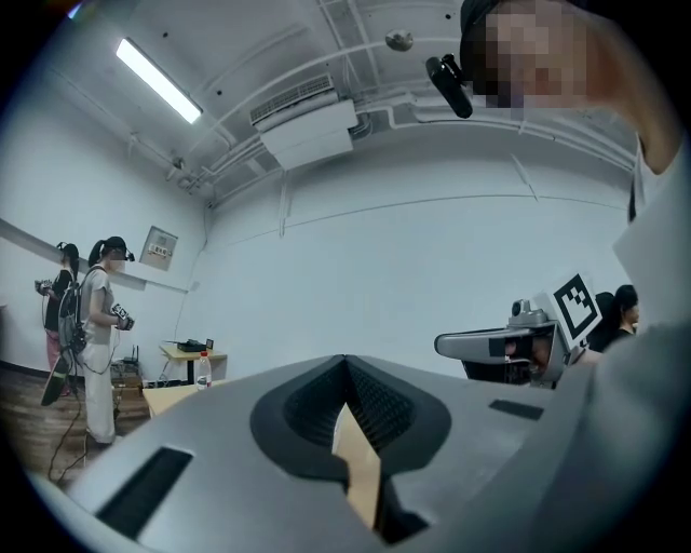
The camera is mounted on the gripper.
Input: From the spot at pixel [245, 374], how far is the spot at pixel [262, 326]? Give it in centimeters. Digits only.
Output: 57
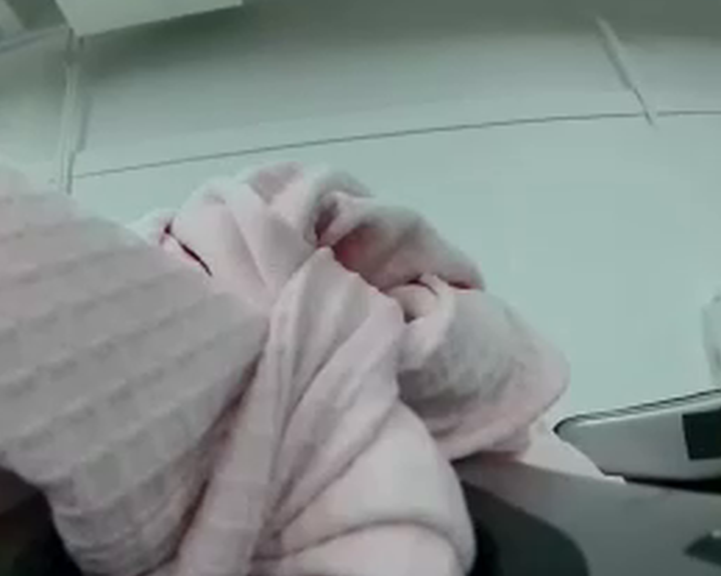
Input: From the spot at pixel [23, 112], how far is the spot at pixel [260, 118]? Give it in centimeters. Digits only.
Output: 132
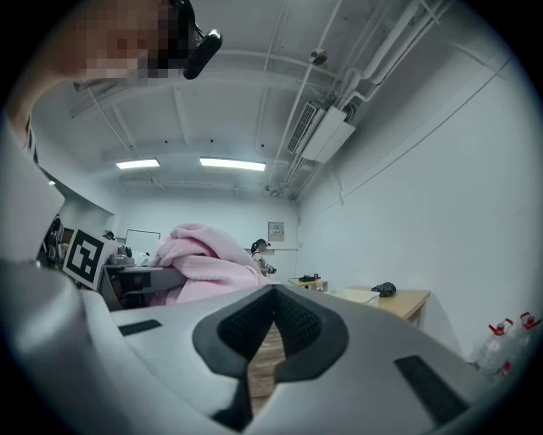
Input: From the spot at pixel [286, 234], how far is the spot at pixel [388, 263]? Give it in centimeters. Digits only.
Output: 262
